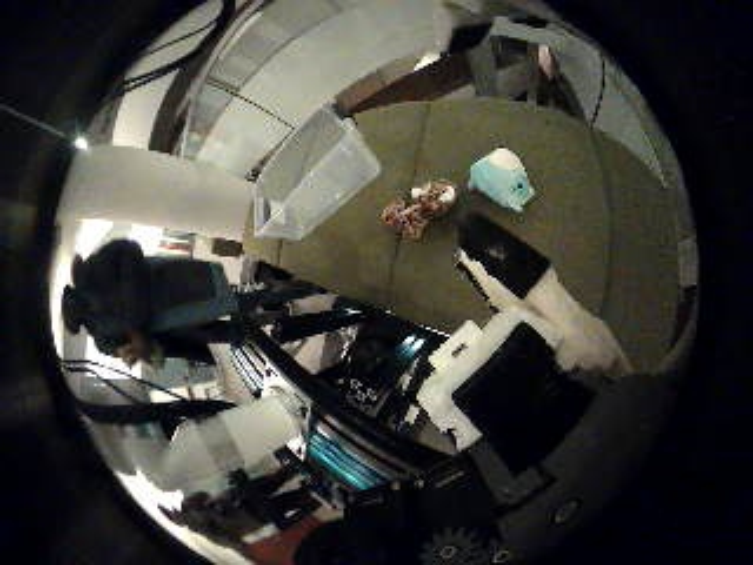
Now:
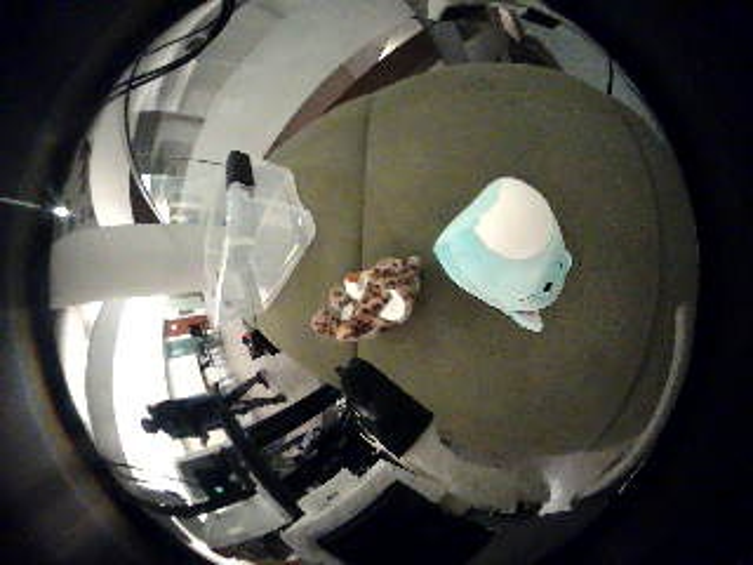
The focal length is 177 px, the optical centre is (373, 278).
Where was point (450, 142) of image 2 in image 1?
[476, 137]
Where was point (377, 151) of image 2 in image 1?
[431, 133]
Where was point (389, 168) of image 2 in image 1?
[438, 143]
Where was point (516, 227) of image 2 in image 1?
[504, 158]
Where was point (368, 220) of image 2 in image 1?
[421, 168]
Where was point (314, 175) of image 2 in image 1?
[379, 139]
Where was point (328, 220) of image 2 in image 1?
[389, 167]
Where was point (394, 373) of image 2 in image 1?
[426, 268]
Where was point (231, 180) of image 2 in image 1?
[345, 115]
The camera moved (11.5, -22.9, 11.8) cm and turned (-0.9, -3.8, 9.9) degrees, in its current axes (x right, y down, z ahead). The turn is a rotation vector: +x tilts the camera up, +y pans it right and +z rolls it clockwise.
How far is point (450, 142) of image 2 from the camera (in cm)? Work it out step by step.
Same point in image 1: (476, 137)
Lens distortion: too large to triangulate
Depth ≈ 21.2 cm
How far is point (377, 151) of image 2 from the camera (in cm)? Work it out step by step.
Same point in image 1: (431, 133)
Lens distortion: too large to triangulate
Depth ≈ 28.2 cm
